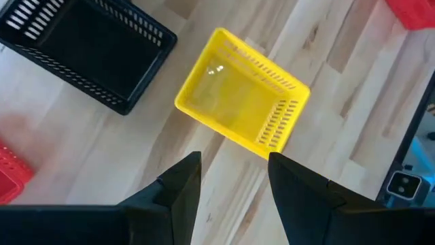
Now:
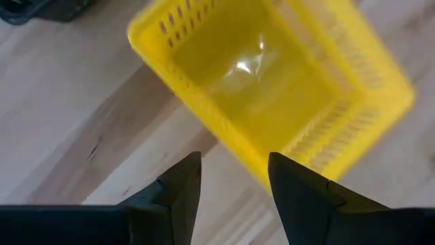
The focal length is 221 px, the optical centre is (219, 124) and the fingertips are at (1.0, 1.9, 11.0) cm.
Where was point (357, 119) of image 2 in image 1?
[288, 109]
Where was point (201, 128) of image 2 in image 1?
[213, 135]
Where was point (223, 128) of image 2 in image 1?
[226, 131]
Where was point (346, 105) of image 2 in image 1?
[283, 101]
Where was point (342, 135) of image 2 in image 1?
[283, 119]
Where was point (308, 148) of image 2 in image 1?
[270, 131]
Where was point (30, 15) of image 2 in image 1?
[130, 108]
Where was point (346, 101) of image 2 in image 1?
[282, 97]
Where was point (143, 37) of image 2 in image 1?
[179, 97]
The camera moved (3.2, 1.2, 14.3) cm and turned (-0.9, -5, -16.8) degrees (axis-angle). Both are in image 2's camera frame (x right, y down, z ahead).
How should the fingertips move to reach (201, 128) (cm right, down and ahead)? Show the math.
In image 1: (213, 135)
Lens distortion: small
Without the rotation = (213, 135) rotated by (0.9, 5, 16.8) degrees = (230, 132)
Shift in x = 230 - 201 = 29 px
Pixels from centre = 230 - 219 = 11 px
Depth = (focal length × move right - pixels from centre × move ahead) / shift = (221 × 3.2 - 11 × 14.3) / 29 = (707.2 - 157.3) / 29 = 549.9 / 29 = 19.0 cm
Right of the camera = (x - centre x) × depth / focal length = (201 - 219) × 19.0 / 221 = -1.5 cm
Down from the camera = (y - centre y) × depth / focal length = (128 - 124) × 19.0 / 221 = 0.3 cm
From the fingertips = (right, down, depth) - fingertips = (-1.5, 0.3, 19.0) - (1.0, 1.9, 11.0) = (-2.5, -1.6, 8.0) cm
Would closing now pinch that exact spot? no
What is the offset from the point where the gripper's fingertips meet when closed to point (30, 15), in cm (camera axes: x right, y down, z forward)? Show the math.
In image 1: (130, 108)
Lens distortion: small
Without the rotation = (130, 108) rotated by (0.9, 5, 16.8) degrees = (160, 83)
Shift in x = 160 - 30 = 130 px
Pixels from centre = 160 - 219 = -59 px
Depth = (focal length × move right - pixels from centre × move ahead) / shift = (221 × 3.2 - (-59) × 14.3) / 130 = (707.2 - (-843.7)) / 130 = 1550.9 / 130 = 11.9 cm
Right of the camera ≈ -10.3 cm
Down from the camera ≈ -6.0 cm
From the fingertips = (right, down, depth) - fingertips = (-10.3, -6.0, 11.9) - (1.0, 1.9, 11.0) = (-11.3, -7.9, 0.9) cm
Would closing now pinch that exact spot? no
